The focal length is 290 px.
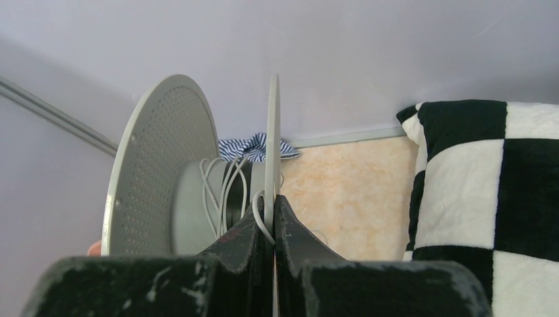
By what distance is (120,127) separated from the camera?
0.81 m

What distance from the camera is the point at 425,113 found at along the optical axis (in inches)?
20.82

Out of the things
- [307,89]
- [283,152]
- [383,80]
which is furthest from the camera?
[283,152]

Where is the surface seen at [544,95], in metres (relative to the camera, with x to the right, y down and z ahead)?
(0.509, -0.125, 0.543)

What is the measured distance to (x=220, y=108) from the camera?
691 millimetres

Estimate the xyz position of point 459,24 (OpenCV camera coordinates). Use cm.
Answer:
(28.2, -21.3, 44.1)

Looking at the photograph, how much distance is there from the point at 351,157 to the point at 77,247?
0.78 m

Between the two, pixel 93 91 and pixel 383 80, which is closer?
pixel 383 80

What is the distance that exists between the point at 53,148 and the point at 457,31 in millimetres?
954

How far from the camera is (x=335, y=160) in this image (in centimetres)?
67.6

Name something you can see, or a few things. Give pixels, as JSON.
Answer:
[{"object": "white cable", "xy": [224, 192]}]

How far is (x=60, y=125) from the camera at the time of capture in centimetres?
76.4

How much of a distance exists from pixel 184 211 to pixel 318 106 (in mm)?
530

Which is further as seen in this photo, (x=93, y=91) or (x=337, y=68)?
(x=93, y=91)

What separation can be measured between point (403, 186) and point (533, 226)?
0.926 feet

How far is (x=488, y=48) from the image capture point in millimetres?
471

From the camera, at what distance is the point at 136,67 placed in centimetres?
59.5

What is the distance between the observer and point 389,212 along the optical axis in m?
0.57
